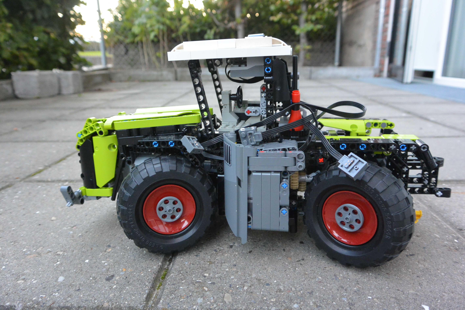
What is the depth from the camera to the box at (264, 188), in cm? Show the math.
Edge pixels: (242, 144), (242, 243)
Real size across the line of sight ≈ 9.1 cm
Size in pixels = 243 - 144 = 99 px
Focal length ≈ 350 px
Depth = focal length * real size / size in pixels = 350 * 9.1 / 99 = 32.2 cm
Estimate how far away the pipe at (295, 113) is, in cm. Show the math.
Edge pixels: (292, 90), (297, 131)
Real size across the line of sight ≈ 4.1 cm
Size in pixels = sqrt((297 - 292)^2 + (131 - 90)^2) = 41 px
Depth = focal length * real size / size in pixels = 350 * 4.1 / 41 = 35.0 cm
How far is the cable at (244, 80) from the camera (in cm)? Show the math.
Edge pixels: (226, 75), (263, 77)
Real size across the line of sight ≈ 3.7 cm
Size in pixels = sqrt((263 - 226)^2 + (77 - 75)^2) = 37 px
Depth = focal length * real size / size in pixels = 350 * 3.7 / 37 = 35.0 cm
